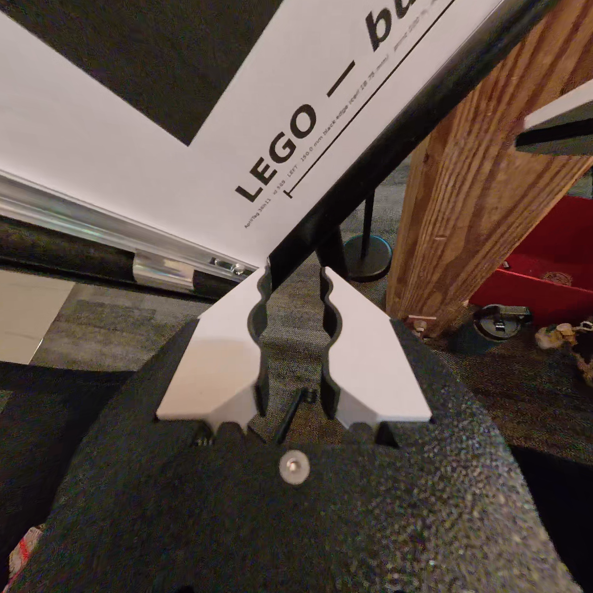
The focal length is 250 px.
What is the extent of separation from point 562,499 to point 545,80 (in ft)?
1.528

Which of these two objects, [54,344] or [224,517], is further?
[54,344]

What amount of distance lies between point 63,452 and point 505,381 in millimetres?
1162

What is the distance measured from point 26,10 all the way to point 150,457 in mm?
109

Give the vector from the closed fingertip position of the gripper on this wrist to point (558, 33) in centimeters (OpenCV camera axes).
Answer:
(21.2, -19.9, 4.9)

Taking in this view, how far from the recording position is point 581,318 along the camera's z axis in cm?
73.0

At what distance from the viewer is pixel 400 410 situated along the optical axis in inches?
2.53

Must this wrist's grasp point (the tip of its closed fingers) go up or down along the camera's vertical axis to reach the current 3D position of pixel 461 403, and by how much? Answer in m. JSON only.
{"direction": "down", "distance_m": 0.043}

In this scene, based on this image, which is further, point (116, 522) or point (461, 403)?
point (461, 403)

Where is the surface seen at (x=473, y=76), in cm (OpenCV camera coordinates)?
(7.5, -9.4, 10.6)

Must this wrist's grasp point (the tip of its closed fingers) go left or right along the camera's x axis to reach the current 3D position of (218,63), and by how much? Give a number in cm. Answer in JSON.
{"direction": "left", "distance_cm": 2.5}

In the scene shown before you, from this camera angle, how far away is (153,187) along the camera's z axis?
9.6 cm

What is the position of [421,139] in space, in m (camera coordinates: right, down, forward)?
(0.061, -0.076, 0.121)

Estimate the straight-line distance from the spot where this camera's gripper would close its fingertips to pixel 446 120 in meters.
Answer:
0.278

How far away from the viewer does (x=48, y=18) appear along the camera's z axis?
0.205 feet

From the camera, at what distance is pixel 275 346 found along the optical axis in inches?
42.65

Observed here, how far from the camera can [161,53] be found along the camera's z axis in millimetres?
74

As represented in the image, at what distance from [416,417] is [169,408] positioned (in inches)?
2.50

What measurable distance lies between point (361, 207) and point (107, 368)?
1.516m

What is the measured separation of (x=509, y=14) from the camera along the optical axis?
3.67 inches

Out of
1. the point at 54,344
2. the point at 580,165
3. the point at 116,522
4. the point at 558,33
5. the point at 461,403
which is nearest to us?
the point at 116,522

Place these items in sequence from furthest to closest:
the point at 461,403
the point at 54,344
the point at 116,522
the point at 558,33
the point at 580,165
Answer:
the point at 54,344, the point at 580,165, the point at 558,33, the point at 461,403, the point at 116,522

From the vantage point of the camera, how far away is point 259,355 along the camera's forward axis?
80 mm

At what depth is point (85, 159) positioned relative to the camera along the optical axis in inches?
3.22

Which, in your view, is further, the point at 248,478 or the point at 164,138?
the point at 164,138

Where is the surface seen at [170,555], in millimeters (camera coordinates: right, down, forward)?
(-20, 41, 40)

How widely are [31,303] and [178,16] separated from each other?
2.289m
